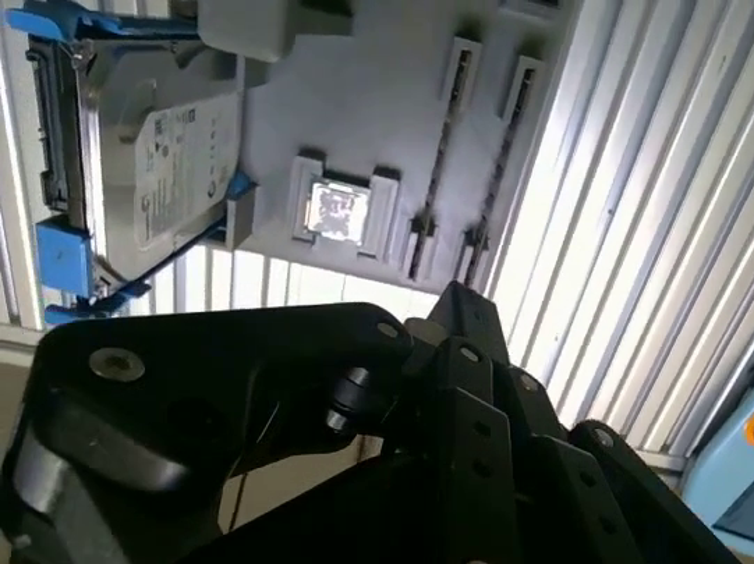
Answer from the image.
Planning a pinch grasp on the processor chip located at column 339, row 205: how wide is it? Use a full sentence.
The estimated width of the processor chip located at column 339, row 205 is 3.6cm.

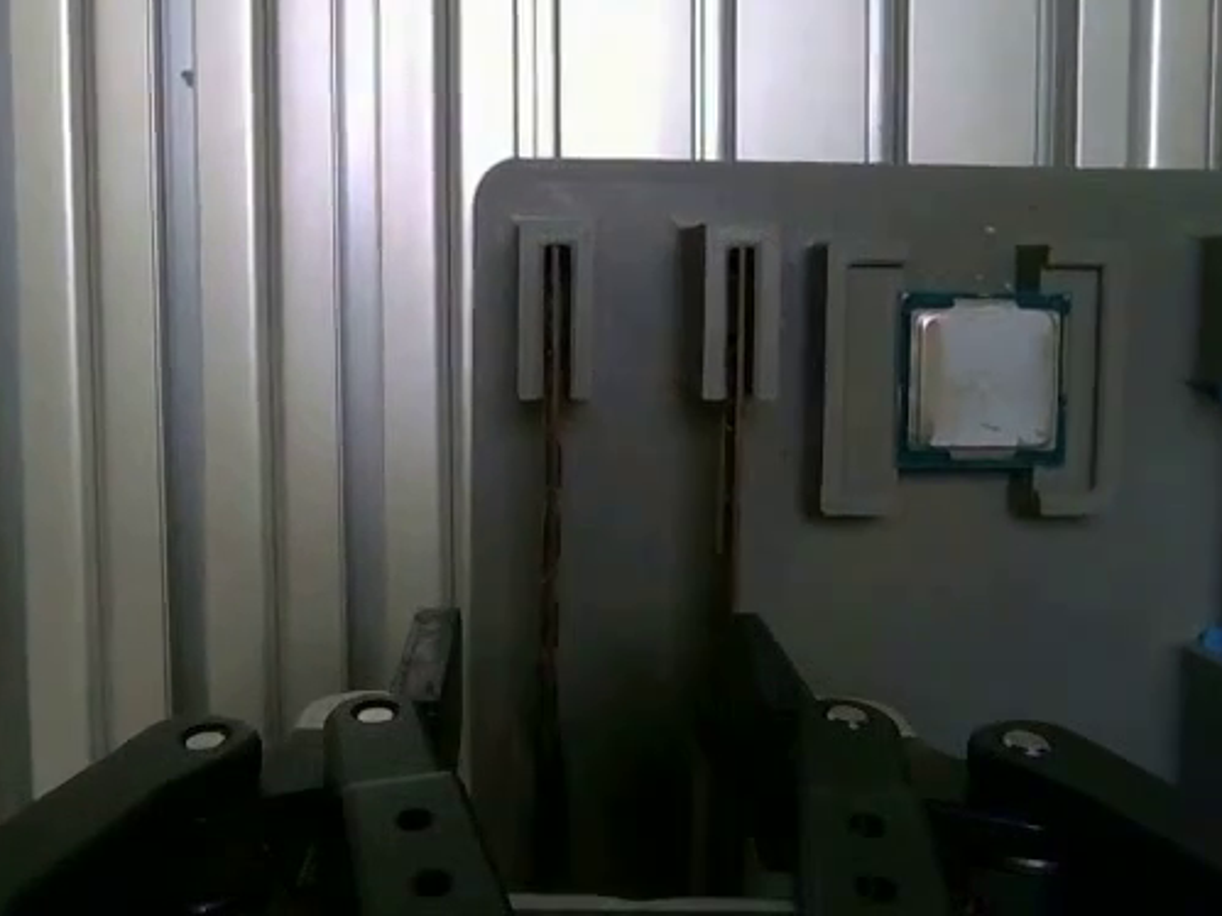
Planning a pinch grasp on the square silver processor chip located at column 985, row 358: how wide is it? Use a full sentence.
The estimated width of the square silver processor chip located at column 985, row 358 is 3.2cm.

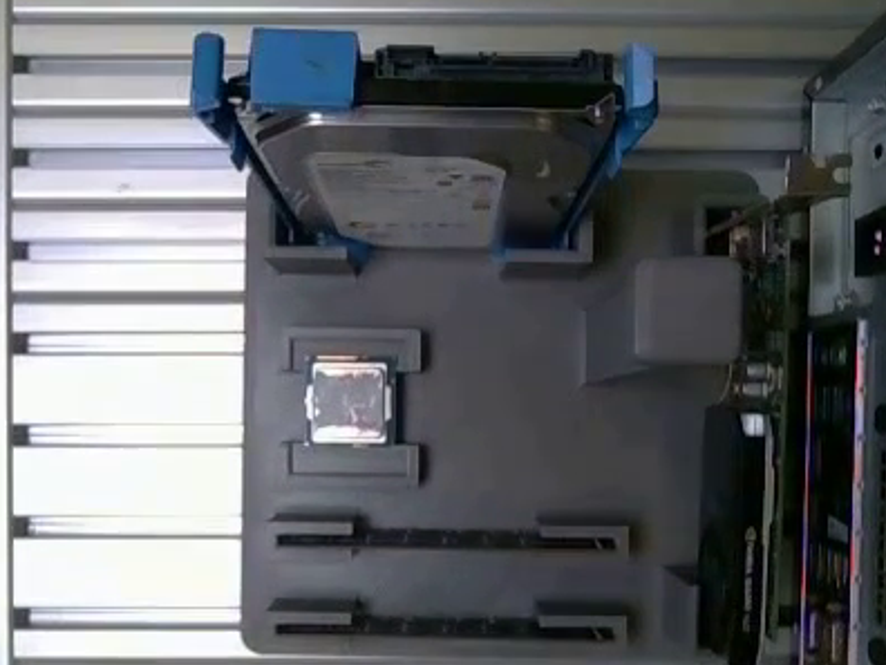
Planning a pinch grasp on the small square silver processor chip located at column 350, row 390: how wide is it? Use a full sentence.
The estimated width of the small square silver processor chip located at column 350, row 390 is 3.4cm.

